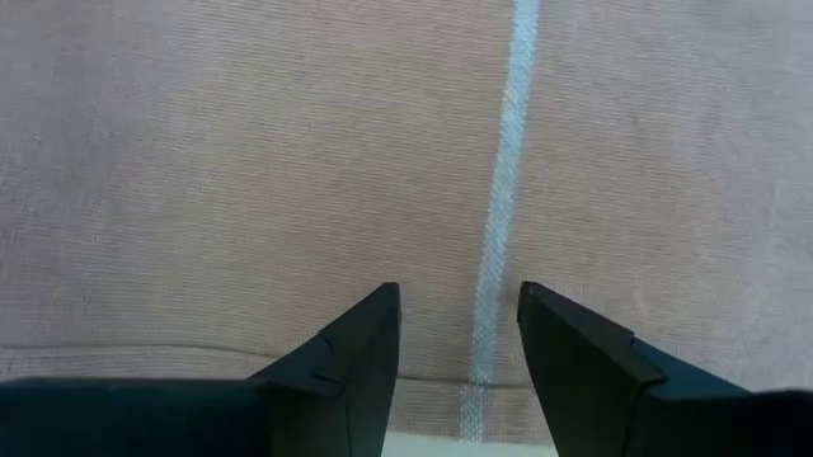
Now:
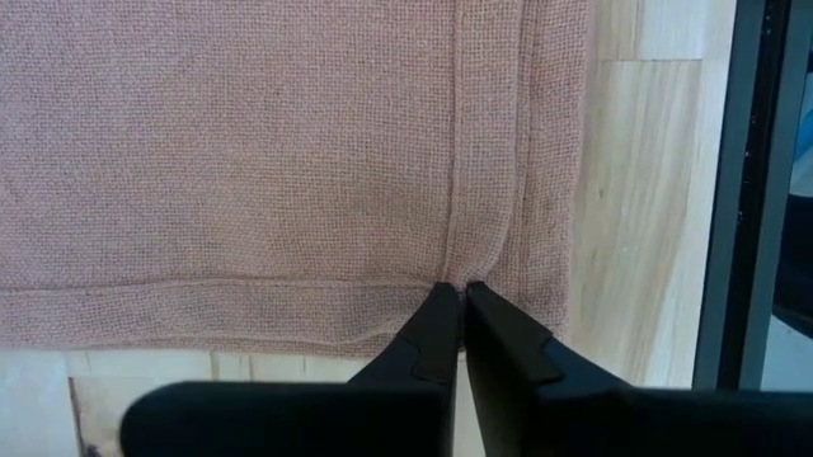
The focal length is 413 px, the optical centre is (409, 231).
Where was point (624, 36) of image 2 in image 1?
out of view
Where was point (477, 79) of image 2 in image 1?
out of view
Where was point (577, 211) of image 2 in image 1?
out of view
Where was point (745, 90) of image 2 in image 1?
out of view
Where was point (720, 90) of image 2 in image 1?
out of view
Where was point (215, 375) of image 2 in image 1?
out of view
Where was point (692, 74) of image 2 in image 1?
out of view
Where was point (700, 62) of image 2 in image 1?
out of view
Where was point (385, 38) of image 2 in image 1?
out of view
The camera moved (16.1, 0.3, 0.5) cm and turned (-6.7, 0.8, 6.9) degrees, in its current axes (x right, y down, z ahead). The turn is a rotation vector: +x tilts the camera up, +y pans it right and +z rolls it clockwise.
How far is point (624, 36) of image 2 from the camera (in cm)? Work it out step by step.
Same point in image 1: out of view, so can't triangulate
Depth by eye ≈ 10.2 cm
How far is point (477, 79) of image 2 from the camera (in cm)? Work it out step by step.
Same point in image 1: out of view, so can't triangulate
Depth by eye ≈ 9.9 cm
